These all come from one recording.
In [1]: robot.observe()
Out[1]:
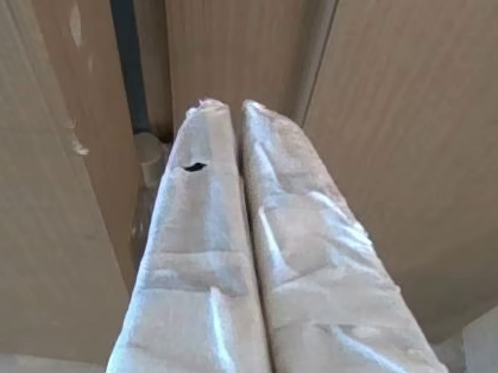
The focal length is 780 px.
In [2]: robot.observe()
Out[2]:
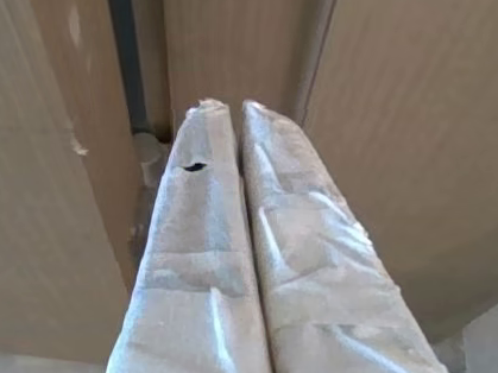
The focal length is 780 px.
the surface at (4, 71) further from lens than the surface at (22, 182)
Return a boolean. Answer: false
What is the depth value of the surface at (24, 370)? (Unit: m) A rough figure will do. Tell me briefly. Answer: The surface at (24, 370) sits 0.67 m from the camera.
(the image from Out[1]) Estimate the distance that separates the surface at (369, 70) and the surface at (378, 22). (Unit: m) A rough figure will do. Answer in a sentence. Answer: distance from the surface at (369, 70) to the surface at (378, 22) is roughly 0.03 m
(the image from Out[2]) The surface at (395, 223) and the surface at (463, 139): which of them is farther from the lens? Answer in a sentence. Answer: Of the surface at (395, 223) and the surface at (463, 139), the one farther from the camera is the surface at (395, 223).
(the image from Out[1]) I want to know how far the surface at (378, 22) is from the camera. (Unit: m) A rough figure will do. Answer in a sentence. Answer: In camera coordinates, the surface at (378, 22) has a depth of 0.27 m.
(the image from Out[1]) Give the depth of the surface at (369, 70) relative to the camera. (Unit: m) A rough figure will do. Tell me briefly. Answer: The surface at (369, 70) is at a depth of 0.30 m.
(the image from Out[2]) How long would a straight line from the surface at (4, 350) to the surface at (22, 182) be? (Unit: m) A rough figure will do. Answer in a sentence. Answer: The 3D distance between the surface at (4, 350) and the surface at (22, 182) comes to 0.42 m.
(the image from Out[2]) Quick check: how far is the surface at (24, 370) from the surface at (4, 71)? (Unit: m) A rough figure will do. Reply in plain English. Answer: Straight-line distance, the surface at (24, 370) to the surface at (4, 71): 0.51 m.
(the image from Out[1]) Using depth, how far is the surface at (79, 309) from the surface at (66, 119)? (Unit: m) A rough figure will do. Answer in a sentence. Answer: Taking depth into account, the surface at (79, 309) and the surface at (66, 119) are 0.26 m apart.
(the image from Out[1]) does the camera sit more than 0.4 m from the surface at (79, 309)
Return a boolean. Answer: true
